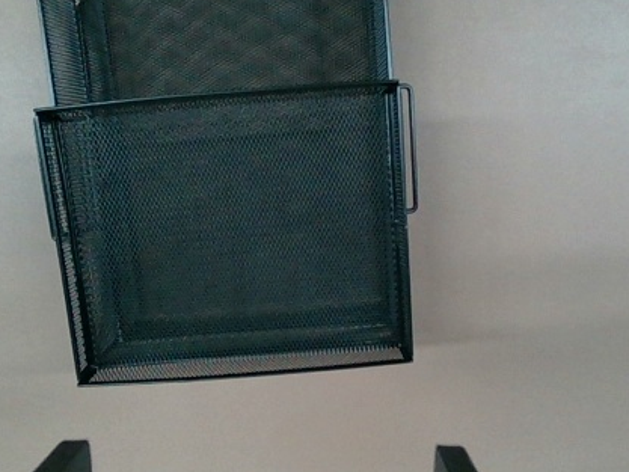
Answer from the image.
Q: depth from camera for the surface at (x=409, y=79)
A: 21.3 inches
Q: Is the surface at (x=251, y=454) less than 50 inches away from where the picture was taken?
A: yes
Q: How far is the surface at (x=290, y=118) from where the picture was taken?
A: 20.5 inches
